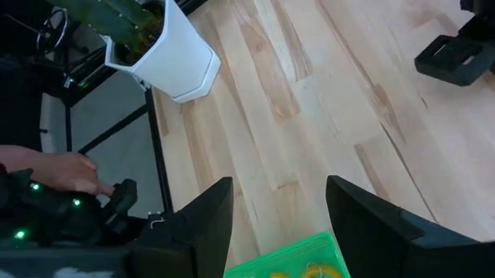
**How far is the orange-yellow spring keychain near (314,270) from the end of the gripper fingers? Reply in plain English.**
Distance from the claw tips to the orange-yellow spring keychain near (314,270) is estimated at 0.275 m.

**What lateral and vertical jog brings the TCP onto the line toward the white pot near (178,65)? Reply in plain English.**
The end effector points straight at the white pot near (178,65) after shifting 0.139 m left and 0.027 m up.

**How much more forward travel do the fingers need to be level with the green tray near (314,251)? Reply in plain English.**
The along-axis distance from the fingertips to the green tray near (314,251) works out to 0.176 m.

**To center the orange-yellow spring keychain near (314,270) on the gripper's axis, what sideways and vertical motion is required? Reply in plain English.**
In the tool frame, pointing the fingers straight at the orange-yellow spring keychain near (314,270) calls for a shift of 0.060 m right and 0.212 m down.

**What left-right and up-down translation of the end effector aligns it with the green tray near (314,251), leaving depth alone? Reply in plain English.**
The alignment correction needed for the green tray near (314,251) in the tool frame is 0.060 m right and 0.192 m down.

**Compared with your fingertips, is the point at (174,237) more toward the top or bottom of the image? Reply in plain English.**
The point at (174,237) is closer to the bottom edge than the fingertips.

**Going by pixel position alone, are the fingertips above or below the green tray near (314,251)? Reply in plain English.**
In the photo, the fingertips are above the green tray near (314,251).

